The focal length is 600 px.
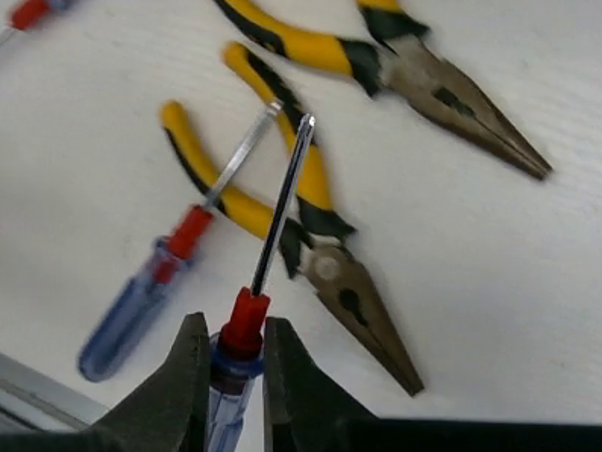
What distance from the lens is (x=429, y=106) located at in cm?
22.9

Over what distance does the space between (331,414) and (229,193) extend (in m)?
0.173

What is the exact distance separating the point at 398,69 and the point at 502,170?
54 millimetres

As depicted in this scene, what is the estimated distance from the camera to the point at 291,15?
0.254m

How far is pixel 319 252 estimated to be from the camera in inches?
9.44

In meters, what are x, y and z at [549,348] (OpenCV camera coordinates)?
(0.090, 0.045, 0.225)

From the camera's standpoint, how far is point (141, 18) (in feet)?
0.906

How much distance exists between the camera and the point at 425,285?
238 millimetres

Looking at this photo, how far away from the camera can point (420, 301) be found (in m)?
0.238

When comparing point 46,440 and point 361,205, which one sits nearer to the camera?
point 46,440

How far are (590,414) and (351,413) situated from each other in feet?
0.554

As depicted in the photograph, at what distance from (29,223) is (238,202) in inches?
4.91

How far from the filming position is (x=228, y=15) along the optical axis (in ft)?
0.828

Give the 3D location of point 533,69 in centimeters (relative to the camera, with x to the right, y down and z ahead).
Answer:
(8.4, -5.7, 22.7)

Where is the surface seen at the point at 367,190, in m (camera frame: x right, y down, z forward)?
(0.026, -0.014, 0.244)

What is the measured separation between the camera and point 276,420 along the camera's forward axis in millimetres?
83

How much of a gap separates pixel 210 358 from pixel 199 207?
142mm

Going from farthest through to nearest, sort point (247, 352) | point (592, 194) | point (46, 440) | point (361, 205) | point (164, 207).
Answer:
point (164, 207)
point (361, 205)
point (592, 194)
point (247, 352)
point (46, 440)

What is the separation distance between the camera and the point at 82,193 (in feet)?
0.941

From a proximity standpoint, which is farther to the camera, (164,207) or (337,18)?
(164,207)

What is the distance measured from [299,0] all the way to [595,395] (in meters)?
0.190

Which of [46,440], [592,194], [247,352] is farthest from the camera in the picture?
[592,194]

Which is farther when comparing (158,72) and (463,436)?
(158,72)
